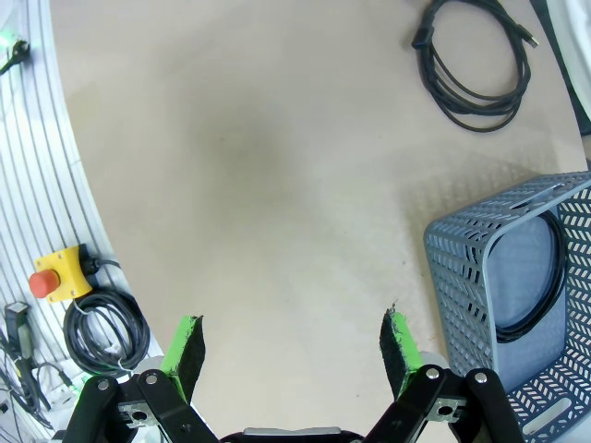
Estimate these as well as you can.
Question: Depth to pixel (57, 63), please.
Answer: It's 280 mm away.

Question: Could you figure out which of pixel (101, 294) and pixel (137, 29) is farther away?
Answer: Probably pixel (101, 294).

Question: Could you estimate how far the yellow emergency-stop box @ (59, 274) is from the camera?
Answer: Approximately 399 mm.

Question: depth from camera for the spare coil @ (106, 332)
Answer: 463 mm.

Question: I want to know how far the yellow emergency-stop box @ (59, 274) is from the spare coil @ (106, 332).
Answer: Roughly 126 mm in a straight line.

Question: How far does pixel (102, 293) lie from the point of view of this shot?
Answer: Roughly 441 mm.

